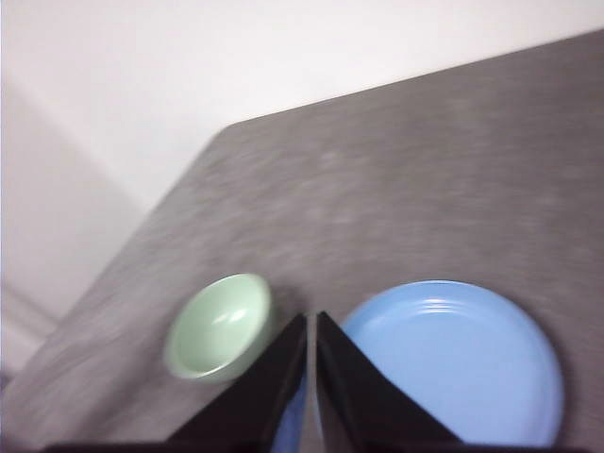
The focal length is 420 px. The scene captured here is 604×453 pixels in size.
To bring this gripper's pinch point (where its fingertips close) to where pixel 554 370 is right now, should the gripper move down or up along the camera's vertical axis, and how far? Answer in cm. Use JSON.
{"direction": "down", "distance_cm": 7.9}

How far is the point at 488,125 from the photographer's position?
589 mm

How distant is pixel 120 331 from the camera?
0.680 metres

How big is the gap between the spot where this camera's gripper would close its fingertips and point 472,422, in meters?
0.284

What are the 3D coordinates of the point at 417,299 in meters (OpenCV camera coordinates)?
(0.110, 0.076, 0.434)

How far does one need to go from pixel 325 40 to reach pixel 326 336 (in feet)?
2.555

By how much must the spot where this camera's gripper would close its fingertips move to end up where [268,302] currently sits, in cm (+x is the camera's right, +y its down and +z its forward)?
(-4.8, 6.0, 36.6)

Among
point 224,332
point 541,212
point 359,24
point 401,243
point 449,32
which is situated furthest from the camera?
point 359,24

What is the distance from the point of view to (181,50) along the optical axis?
2.996ft

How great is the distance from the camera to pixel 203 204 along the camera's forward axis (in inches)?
33.41

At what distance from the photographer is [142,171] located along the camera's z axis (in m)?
1.232

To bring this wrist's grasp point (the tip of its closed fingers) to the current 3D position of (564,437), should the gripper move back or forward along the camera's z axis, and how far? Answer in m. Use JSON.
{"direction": "forward", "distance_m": 0.186}

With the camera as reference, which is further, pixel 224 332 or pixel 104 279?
pixel 104 279

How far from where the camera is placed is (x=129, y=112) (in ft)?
3.575

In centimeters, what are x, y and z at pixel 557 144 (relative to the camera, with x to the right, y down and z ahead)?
(29.1, -9.5, 50.3)

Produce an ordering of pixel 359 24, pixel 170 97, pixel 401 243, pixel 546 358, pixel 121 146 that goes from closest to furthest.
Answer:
pixel 546 358
pixel 401 243
pixel 359 24
pixel 170 97
pixel 121 146

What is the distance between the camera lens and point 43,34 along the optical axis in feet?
3.187

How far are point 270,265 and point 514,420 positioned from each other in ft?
1.207

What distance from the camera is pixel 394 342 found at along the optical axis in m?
0.422

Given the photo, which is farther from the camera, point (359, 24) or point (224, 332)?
point (359, 24)

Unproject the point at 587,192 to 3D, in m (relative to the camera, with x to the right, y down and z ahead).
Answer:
(0.285, -0.034, 0.438)

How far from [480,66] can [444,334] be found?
19.55 inches

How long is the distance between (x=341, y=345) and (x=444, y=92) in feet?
2.256

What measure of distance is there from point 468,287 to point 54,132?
115.3 cm

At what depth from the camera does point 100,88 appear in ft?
3.457

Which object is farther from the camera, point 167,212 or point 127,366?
point 167,212

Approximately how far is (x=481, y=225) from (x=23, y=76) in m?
1.169
